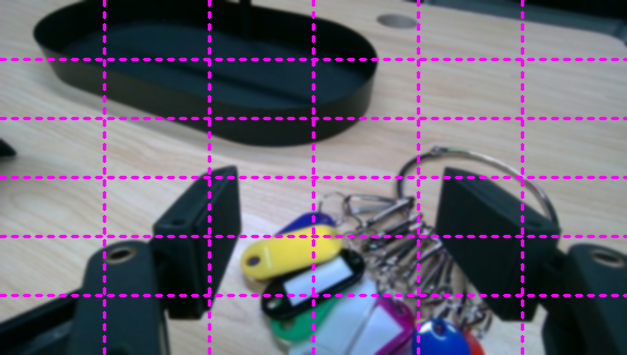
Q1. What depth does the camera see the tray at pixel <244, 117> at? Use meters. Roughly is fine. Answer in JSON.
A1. {"value_m": 0.20}

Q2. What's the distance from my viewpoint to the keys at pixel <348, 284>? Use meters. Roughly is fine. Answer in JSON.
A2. {"value_m": 0.13}

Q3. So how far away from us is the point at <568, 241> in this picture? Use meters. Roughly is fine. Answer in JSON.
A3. {"value_m": 0.17}

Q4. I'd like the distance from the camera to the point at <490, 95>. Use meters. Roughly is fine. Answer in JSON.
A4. {"value_m": 0.27}

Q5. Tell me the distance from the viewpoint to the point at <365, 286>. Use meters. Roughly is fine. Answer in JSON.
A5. {"value_m": 0.13}

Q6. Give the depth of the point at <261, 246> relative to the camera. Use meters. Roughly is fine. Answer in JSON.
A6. {"value_m": 0.15}

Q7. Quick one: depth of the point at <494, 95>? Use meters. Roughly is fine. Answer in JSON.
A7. {"value_m": 0.27}

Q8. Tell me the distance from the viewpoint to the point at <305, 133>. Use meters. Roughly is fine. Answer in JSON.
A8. {"value_m": 0.21}

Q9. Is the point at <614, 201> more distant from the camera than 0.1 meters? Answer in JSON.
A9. {"value": true}

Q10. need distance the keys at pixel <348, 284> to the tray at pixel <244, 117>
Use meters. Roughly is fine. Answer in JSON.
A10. {"value_m": 0.12}

